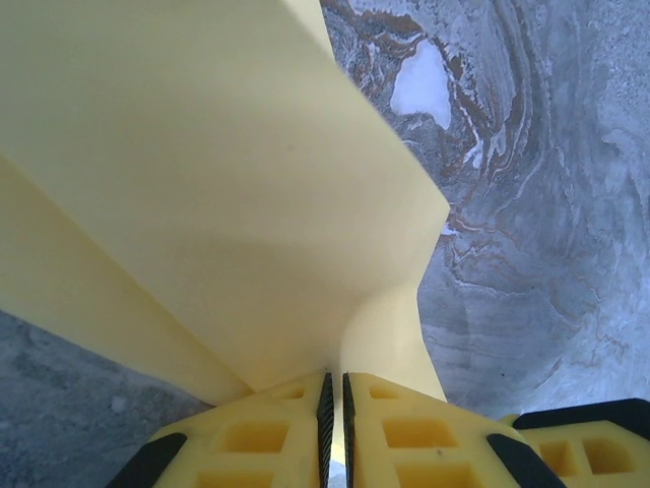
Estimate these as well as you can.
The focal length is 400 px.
(1) the depth at point column 246, row 410? Answer in a sentence.
Solution: The image puts point column 246, row 410 at a depth of 7.1 centimetres.
(2) Give the 3D distance separating point column 246, row 410 and point column 251, row 310. Answer in a sentence.
Solution: Point column 246, row 410 and point column 251, row 310 are 1.8 centimetres apart.
(3) How far away does point column 244, row 118 sit from the point where this was shot? Answer in a sentence.
Solution: Measured from the camera, point column 244, row 118 is 6.8 centimetres away.
(4) How far away does point column 251, row 310 sit from the point where this was shot? Answer in a sentence.
Solution: The distance from the camera to point column 251, row 310 comes out to 7.8 centimetres.
(5) Depth of point column 437, row 349 from the viewer? Answer in a sentence.
Solution: As far as I can tell, point column 437, row 349 is 12.0 centimetres from the camera.
